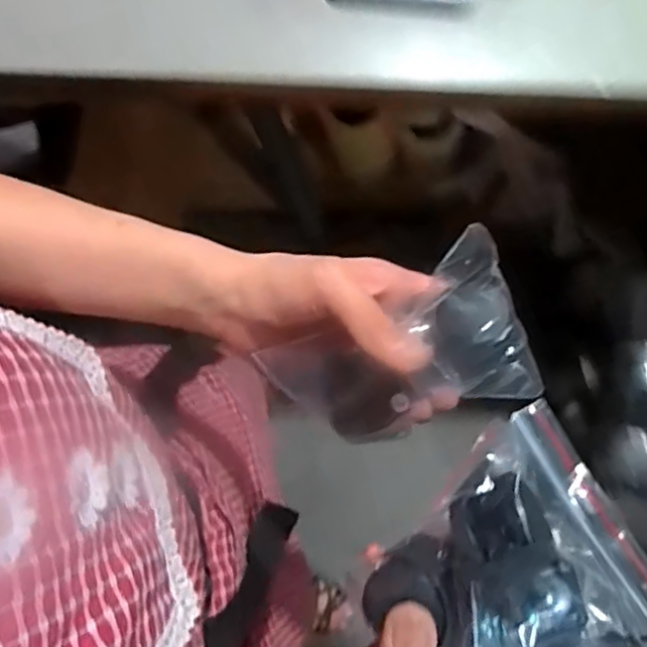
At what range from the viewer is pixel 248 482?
2.072 ft

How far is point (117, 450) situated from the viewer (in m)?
0.29

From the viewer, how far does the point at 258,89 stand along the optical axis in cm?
56.1

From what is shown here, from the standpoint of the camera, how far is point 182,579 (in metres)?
0.32

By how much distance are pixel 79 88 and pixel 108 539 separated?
479mm

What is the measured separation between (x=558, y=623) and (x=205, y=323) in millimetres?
224

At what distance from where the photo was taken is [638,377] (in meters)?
0.74

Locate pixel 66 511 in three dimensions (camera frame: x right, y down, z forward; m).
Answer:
(-0.093, 0.067, 0.247)

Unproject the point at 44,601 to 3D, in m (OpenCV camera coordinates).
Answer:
(-0.091, 0.091, 0.225)

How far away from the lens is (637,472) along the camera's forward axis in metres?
0.73

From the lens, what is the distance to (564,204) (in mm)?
1073

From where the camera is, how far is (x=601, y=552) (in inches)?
9.93

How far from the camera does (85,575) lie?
250mm

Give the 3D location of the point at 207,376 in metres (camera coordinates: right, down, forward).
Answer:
(-0.114, 0.049, 0.661)
